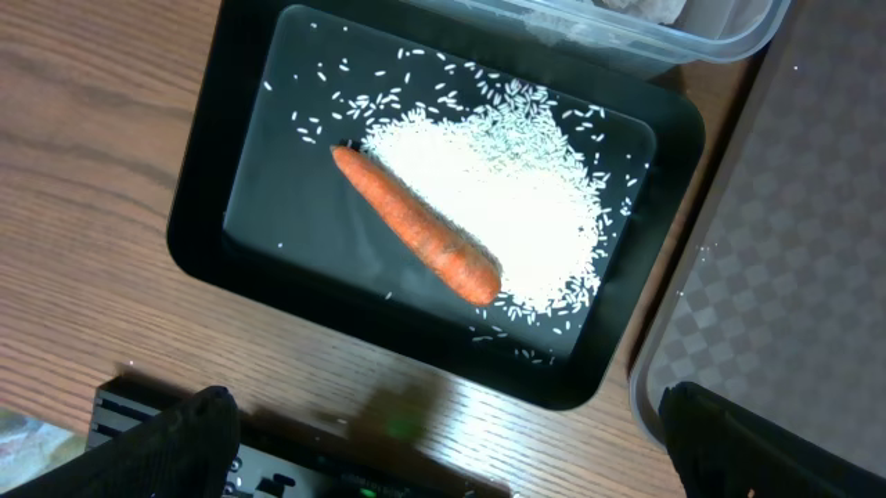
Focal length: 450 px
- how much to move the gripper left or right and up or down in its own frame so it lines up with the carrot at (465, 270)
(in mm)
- 12 mm right, then 56 mm down.
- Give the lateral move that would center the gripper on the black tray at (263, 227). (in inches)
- 4.8 in left.
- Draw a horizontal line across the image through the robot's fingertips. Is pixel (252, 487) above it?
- No.
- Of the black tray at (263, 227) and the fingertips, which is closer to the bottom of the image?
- The fingertips.
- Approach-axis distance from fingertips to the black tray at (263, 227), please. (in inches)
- 8.1 in.
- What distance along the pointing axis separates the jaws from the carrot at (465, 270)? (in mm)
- 164 mm.
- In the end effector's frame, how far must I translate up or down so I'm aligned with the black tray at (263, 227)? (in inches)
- 1.8 in down.
